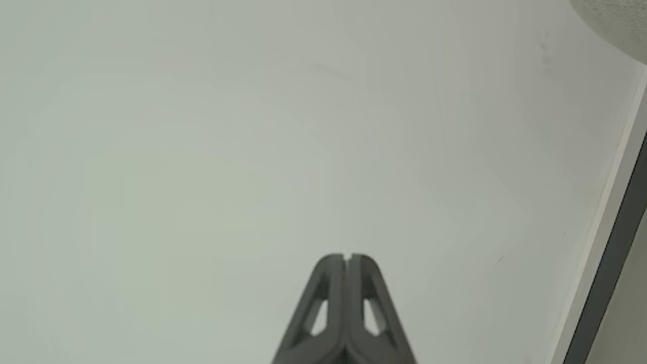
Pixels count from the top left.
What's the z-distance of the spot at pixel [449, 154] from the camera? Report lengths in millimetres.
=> around 655 mm
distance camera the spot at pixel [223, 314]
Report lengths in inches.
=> around 29.1 in
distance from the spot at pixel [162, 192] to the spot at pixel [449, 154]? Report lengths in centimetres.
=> around 38.4 cm
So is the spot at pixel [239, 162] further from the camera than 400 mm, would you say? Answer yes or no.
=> yes
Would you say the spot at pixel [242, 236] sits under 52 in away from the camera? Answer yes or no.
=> yes
